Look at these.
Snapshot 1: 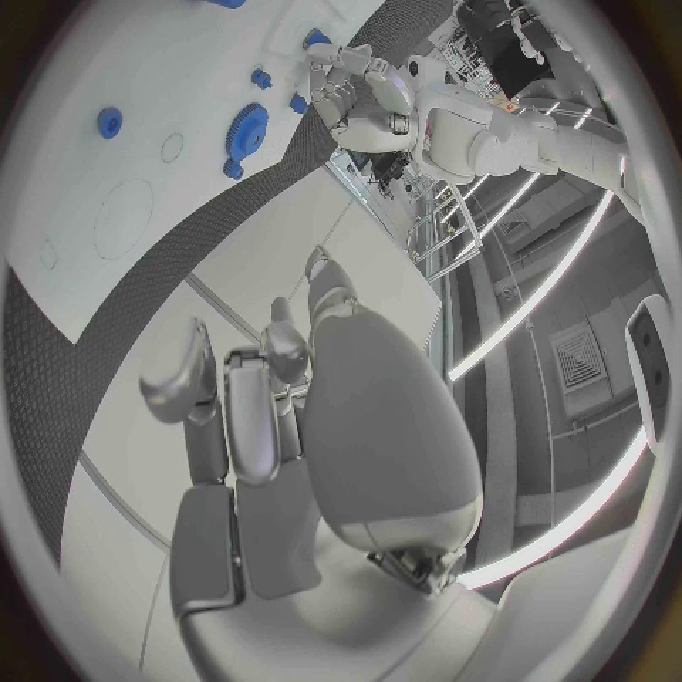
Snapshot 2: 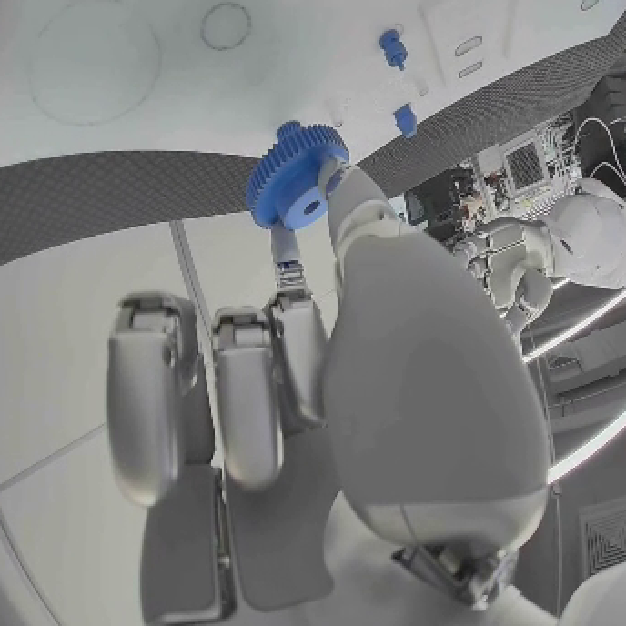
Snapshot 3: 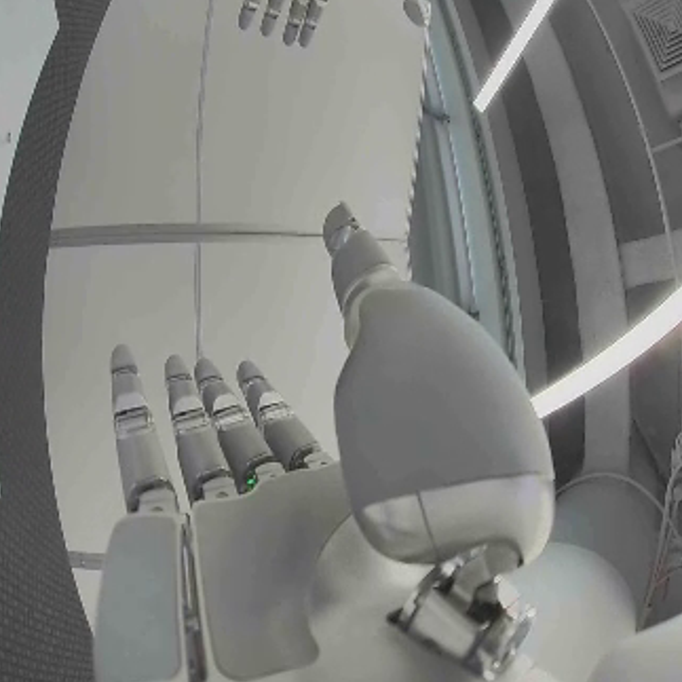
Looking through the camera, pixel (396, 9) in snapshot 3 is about 0.92 meters away.
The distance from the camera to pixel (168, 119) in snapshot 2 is 0.11 meters.
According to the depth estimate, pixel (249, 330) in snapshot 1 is 0.86 meters from the camera.
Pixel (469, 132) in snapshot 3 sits 1.94 meters from the camera.
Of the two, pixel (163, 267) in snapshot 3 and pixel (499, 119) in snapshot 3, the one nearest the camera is pixel (163, 267) in snapshot 3.
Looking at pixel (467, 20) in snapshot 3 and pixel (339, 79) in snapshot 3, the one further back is pixel (467, 20) in snapshot 3.
